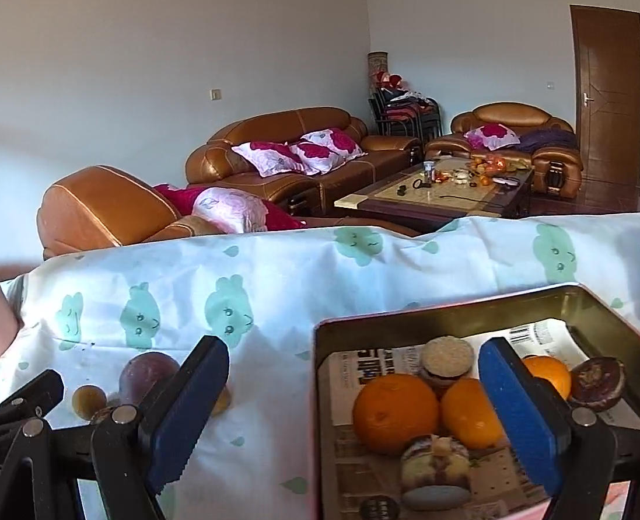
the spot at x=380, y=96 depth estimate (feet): 12.7
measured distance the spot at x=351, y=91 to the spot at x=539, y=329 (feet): 13.9
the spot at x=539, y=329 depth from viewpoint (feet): 0.8
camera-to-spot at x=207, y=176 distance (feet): 7.9
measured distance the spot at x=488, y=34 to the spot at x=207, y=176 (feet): 11.5
